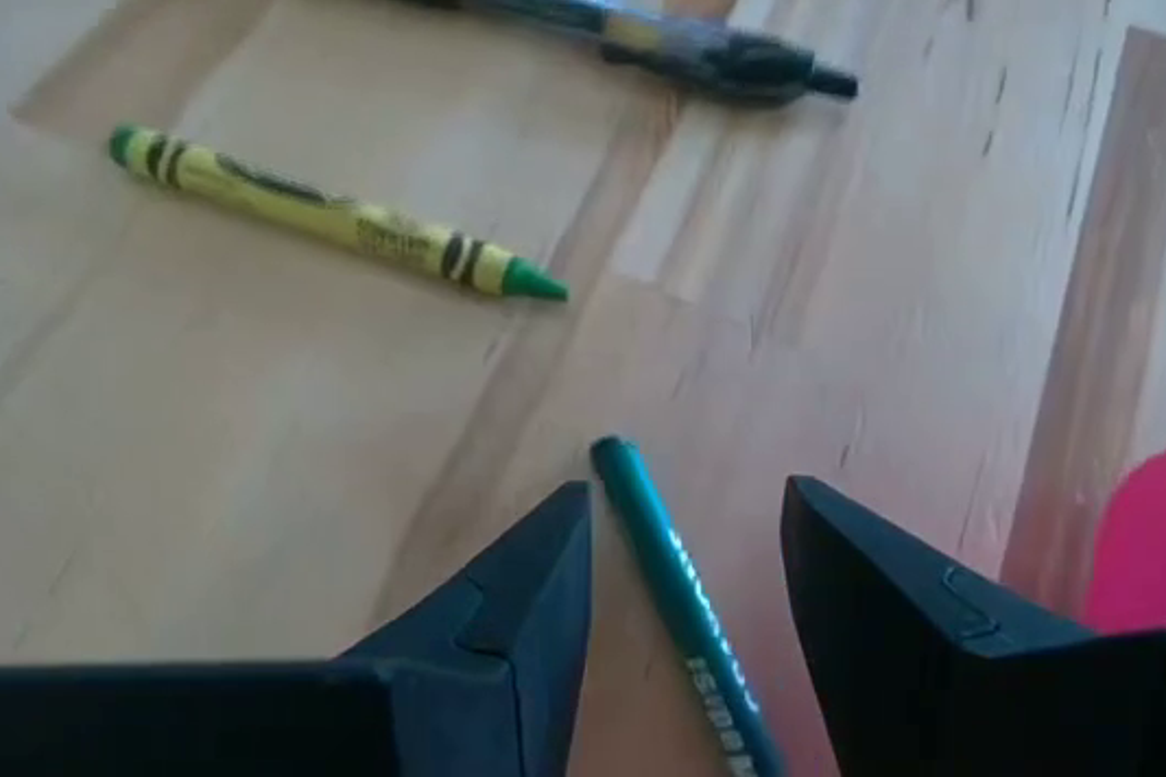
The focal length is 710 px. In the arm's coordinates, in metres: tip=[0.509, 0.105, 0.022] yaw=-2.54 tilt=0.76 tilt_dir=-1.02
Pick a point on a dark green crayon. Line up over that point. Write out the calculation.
Dark green crayon: pixel (675, 586)
Where the gripper would land: (677, 524)
Offset right in the image ≈ 0.000 m
Offset up in the image ≈ -0.009 m
Image right, in the arm's axes = (cos(yaw), sin(yaw)) = (cos(-2.54), sin(-2.54)) = (-0.824, -0.566)
Image up, in the arm's axes = (-sin(yaw), cos(yaw)) = (0.566, -0.824)
Move = offset right * image right + offset up * image up = 0.000 * (-0.824, -0.566) + (-0.009) * (0.566, -0.824) = (-0.005, 0.007) m
Goal = tip + move = (0.509, 0.105) + (-0.005, 0.007) = (0.504, 0.112) m
Distance to move = sqrt((-0.005)^2 + 0.007^2) = 0.009 m
Lined up to begin with (within 0.02 m)? 0.009 < 0.02, so yes
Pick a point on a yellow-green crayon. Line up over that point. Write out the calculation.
Yellow-green crayon: pixel (337, 210)
Where the gripper would land: (677, 524)
Offset right in the image ≈ -0.063 m
Offset up in the image ≈ 0.057 m
Image right, in the arm's axes = (cos(yaw), sin(yaw)) = (cos(-2.54), sin(-2.54)) = (-0.824, -0.566)
Image up, in the arm's axes = (-sin(yaw), cos(yaw)) = (0.566, -0.824)
Move = offset right * image right + offset up * image up = -0.063 * (-0.824, -0.566) + 0.057 * (0.566, -0.824) = (0.084, -0.011) m
Goal = tip + move = (0.509, 0.105) + (0.084, -0.011) = (0.593, 0.094) m
Distance to move = sqrt(0.084^2 + (-0.011)^2) = 0.085 m
Lined up to begin with (within 0.02 m)? 0.085 >= 0.02, so no
